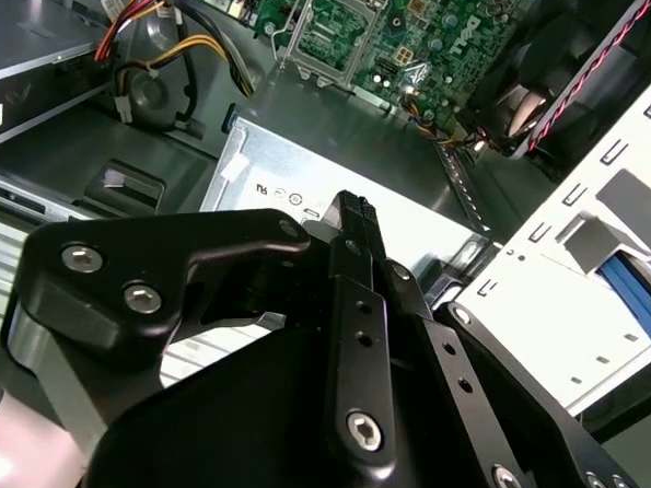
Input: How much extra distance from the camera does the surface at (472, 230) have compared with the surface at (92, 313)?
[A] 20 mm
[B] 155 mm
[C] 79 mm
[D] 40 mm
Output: [B] 155 mm
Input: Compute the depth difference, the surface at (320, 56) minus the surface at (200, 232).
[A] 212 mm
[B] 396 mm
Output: [A] 212 mm
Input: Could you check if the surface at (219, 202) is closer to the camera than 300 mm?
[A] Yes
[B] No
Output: [A] Yes
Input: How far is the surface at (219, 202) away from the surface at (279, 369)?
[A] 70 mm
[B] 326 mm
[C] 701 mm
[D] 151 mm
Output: [D] 151 mm
